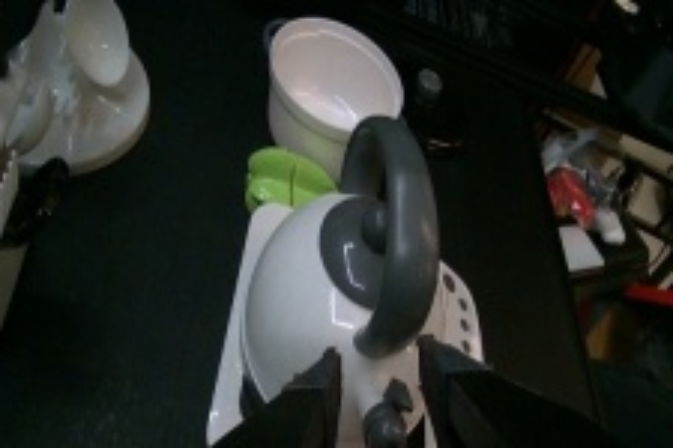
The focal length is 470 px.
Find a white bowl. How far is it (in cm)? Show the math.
Position in the image: (336, 70)
Edges: (272, 138), (370, 40)
Size in the image = √((370 - 272)² + (138 - 40)²) = 139 px
Actual size ≈ 12.9 cm
Depth = focal length × actual size / size in the image = 470 × 12.9 / 139 = 43.6 cm
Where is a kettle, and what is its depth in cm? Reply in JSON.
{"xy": [327, 309], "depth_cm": 23.0}
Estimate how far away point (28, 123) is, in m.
0.23
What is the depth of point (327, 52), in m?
0.46
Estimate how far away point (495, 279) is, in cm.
44.3
